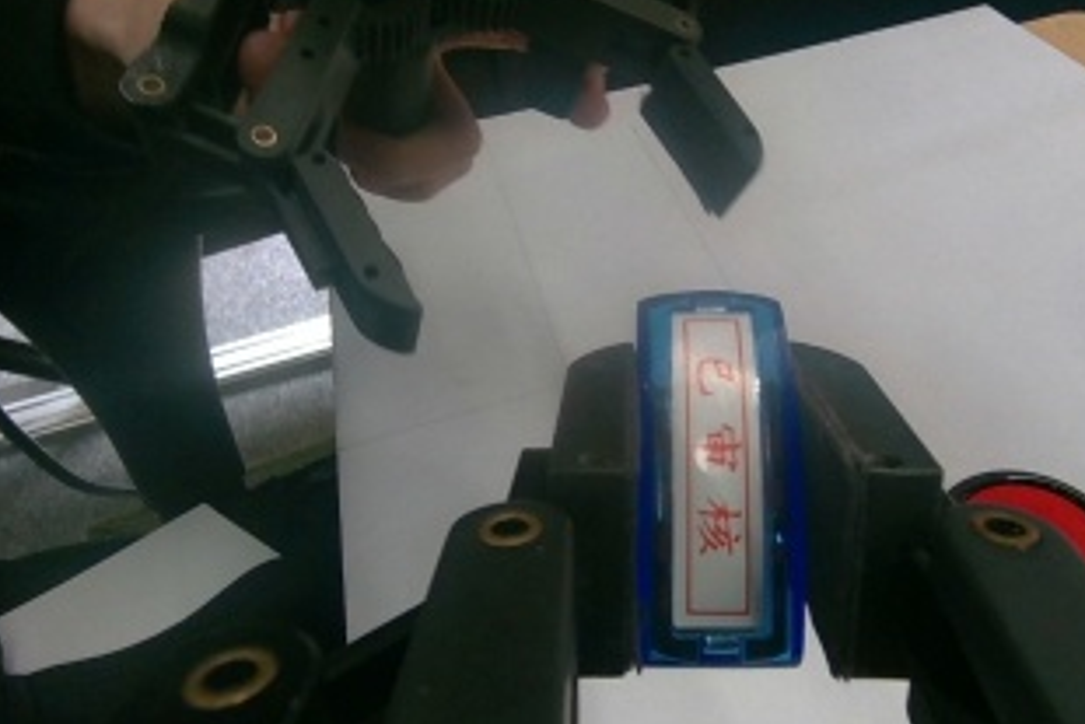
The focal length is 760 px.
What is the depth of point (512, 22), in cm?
19.4
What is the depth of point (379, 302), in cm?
14.8
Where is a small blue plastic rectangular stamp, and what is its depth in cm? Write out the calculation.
Pixel: (719, 393)
Edges: (719, 295), (723, 662)
Span in pixels = √((723 − 719)² + (662 − 295)²) = 367 px
Actual span ≈ 4.6 cm
Distance from the camera = focal length × actual span / span in pixels = 760 × 4.6 / 367 = 9.5 cm
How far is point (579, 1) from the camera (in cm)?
18.9
